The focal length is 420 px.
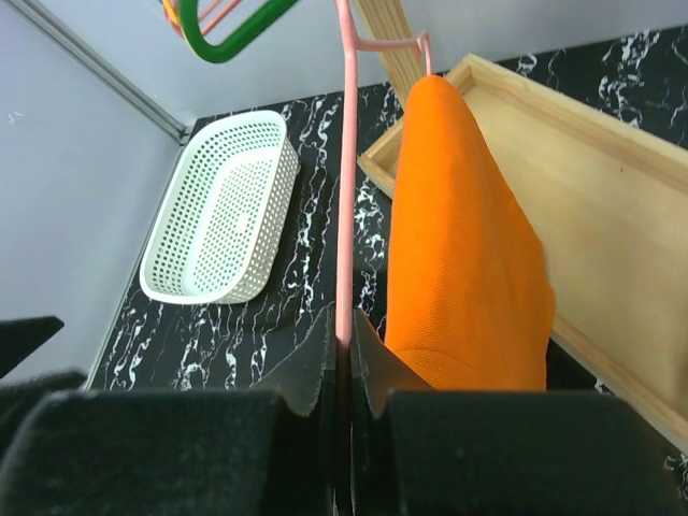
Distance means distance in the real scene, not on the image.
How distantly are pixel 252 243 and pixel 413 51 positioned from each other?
34.1 centimetres

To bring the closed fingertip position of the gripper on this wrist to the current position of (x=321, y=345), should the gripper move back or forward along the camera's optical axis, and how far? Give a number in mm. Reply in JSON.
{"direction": "back", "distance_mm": 45}

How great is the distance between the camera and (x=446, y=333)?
204 millimetres

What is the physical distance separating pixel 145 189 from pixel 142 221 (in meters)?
0.07

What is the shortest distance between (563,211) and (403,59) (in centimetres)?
27.8

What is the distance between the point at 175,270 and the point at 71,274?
0.824 feet

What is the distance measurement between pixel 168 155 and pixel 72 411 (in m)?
1.10

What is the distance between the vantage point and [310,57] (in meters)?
0.74

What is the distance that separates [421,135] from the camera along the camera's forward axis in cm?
28.0

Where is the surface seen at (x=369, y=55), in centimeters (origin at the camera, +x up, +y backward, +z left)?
(35.5, -71.7, -3.6)

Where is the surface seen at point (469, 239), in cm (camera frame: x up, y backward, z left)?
(1.3, -24.1, -6.9)

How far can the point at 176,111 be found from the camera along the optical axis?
0.98 metres

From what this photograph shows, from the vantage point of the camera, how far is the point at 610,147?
510 millimetres

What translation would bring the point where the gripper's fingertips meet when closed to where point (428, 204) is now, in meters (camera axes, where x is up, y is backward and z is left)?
(0.053, -0.097, -0.049)

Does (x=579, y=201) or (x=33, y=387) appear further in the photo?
(x=579, y=201)

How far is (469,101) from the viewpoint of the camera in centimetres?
65.2

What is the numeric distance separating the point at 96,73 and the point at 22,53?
12.7 cm

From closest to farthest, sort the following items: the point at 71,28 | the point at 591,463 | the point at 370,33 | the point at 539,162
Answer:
the point at 591,463
the point at 370,33
the point at 539,162
the point at 71,28

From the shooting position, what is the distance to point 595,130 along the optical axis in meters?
0.51

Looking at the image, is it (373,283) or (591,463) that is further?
(373,283)

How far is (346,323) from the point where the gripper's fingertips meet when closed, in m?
0.03

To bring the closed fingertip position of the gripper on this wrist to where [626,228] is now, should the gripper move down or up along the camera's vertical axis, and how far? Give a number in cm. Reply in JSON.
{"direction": "up", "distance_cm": 5.9}

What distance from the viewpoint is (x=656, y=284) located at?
0.45 meters

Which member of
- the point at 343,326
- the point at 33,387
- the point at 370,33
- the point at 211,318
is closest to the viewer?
the point at 343,326

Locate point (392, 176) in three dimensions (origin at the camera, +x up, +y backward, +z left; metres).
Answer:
(0.134, -0.657, -0.069)

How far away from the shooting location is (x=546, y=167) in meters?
0.55

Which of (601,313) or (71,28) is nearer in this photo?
(601,313)
